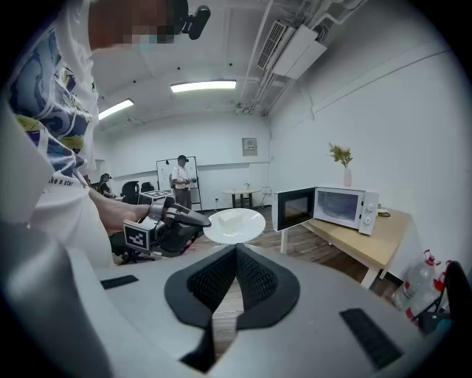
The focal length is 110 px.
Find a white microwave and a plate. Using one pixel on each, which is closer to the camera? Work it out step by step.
White microwave: pixel (338, 207), depth ≈ 71.5 cm
Plate: pixel (234, 224), depth ≈ 25.9 cm
Compare the depths: 25.9 < 71.5
Answer: plate
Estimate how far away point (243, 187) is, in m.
3.232
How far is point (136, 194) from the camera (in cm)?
108.8
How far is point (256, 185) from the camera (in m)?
3.286
